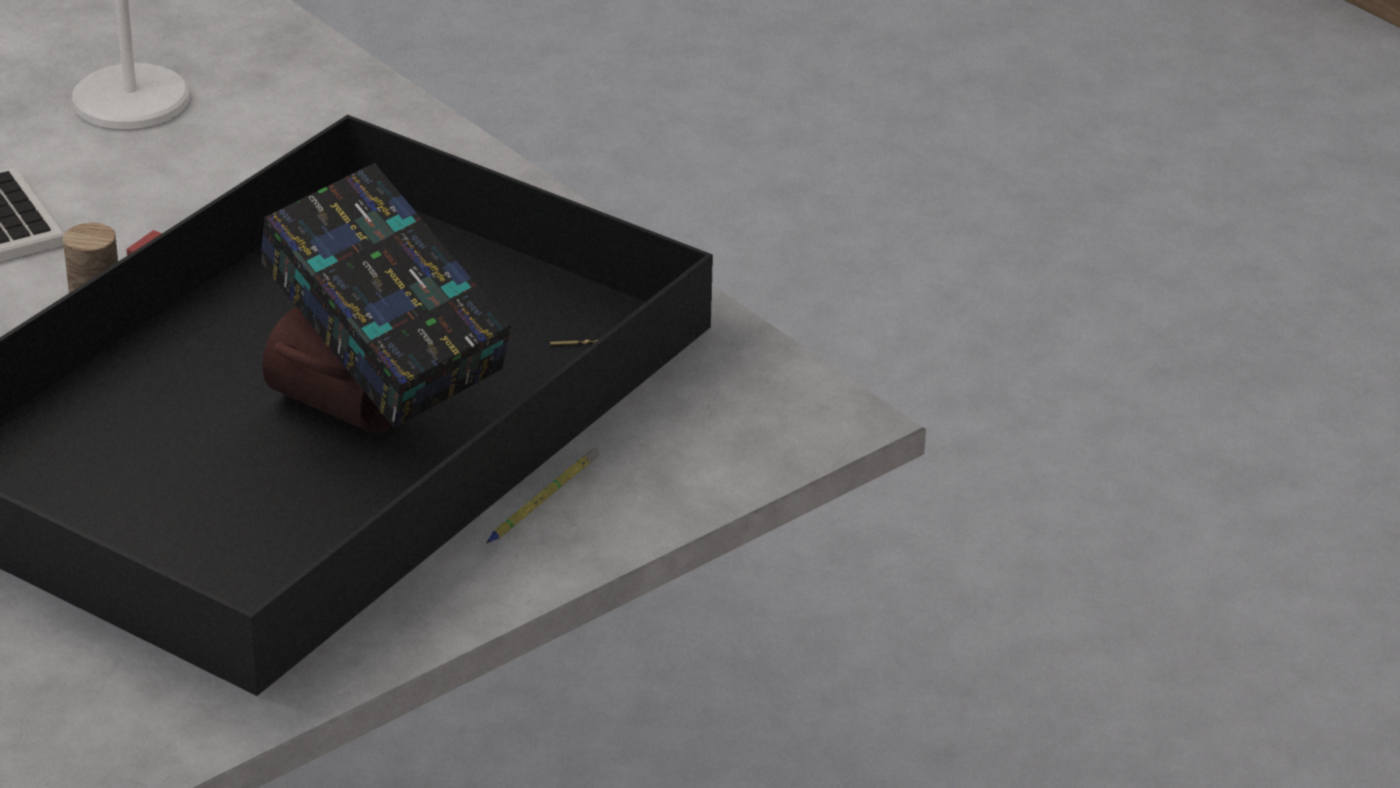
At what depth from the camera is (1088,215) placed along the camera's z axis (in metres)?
4.148

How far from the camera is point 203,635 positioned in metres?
2.350

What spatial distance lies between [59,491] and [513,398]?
38.2 centimetres

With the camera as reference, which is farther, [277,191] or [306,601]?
[277,191]

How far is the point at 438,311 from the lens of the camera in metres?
2.531

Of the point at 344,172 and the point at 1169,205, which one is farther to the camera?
the point at 1169,205

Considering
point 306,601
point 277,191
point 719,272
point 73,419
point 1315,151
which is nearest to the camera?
point 306,601

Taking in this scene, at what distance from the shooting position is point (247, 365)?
2691 mm

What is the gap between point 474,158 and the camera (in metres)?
2.980

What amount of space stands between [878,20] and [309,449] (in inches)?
84.05

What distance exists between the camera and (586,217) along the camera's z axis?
277.5 centimetres

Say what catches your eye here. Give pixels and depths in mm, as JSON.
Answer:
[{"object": "pen", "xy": [543, 495], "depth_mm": 2545}]

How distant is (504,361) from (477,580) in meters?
0.294

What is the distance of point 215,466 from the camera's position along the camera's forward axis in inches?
101.31

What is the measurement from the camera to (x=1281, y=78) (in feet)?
14.617

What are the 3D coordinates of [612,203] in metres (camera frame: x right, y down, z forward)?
(-0.114, -0.248, 4.146)

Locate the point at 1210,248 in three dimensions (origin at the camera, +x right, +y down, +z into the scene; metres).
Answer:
(0.655, -0.187, 4.089)

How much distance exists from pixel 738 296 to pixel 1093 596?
70.0 centimetres
